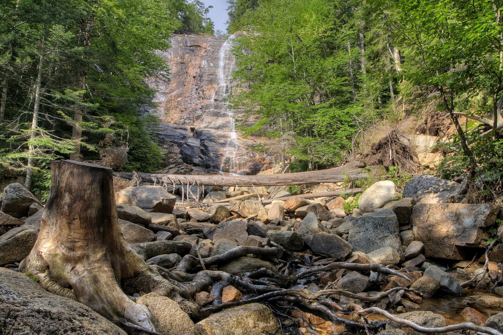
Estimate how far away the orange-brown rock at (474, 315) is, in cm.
383.4
